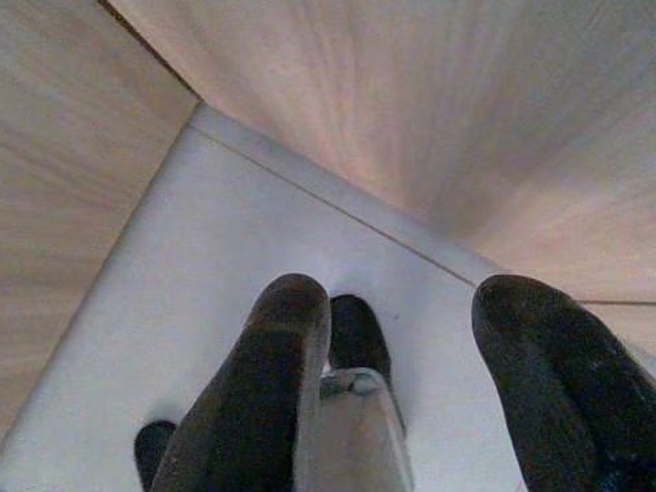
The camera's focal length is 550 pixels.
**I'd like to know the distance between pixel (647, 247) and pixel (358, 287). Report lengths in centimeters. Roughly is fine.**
Around 40 centimeters

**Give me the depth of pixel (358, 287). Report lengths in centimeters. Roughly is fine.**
Around 63 centimeters

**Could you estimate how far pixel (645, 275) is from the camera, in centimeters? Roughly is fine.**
Around 30 centimeters

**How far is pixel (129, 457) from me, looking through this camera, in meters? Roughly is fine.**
Around 0.65 meters

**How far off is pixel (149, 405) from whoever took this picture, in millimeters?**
Around 652 millimeters

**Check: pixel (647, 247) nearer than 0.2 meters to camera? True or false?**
False

